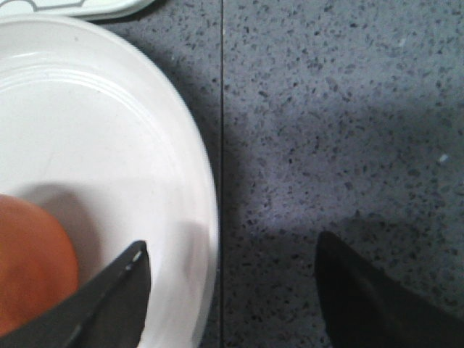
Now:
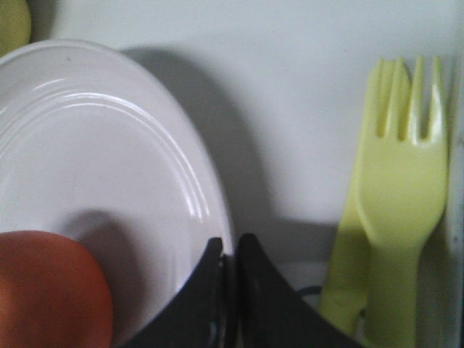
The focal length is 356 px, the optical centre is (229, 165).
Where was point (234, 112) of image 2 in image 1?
out of view
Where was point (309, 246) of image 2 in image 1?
out of view
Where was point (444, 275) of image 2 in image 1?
out of view
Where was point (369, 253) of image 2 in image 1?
out of view
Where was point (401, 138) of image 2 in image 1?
out of view
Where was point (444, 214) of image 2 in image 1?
out of view
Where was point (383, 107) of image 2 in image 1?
out of view
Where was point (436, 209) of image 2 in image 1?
out of view
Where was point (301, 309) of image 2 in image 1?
on the gripper
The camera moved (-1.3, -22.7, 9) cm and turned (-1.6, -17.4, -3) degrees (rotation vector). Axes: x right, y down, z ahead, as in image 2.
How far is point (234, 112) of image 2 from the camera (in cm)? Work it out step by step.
Match in image 1: out of view, so can't triangulate
Depth ≈ 14.6 cm
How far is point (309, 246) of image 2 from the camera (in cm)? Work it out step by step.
Match in image 1: out of view, so can't triangulate
Depth ≈ 12.1 cm
